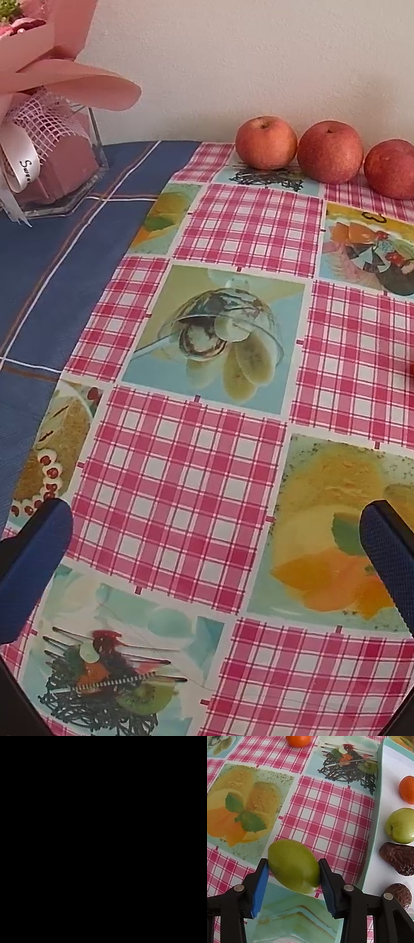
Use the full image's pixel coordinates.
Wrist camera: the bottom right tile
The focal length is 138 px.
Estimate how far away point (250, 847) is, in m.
0.143
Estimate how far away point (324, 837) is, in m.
0.141
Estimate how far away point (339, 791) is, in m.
0.154
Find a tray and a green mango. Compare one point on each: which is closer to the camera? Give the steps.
Tray: at (375, 816), depth ≈ 12.0 cm
Green mango: at (293, 866), depth ≈ 9.7 cm
Depths: 9.7 < 12.0
Closer to the camera: green mango
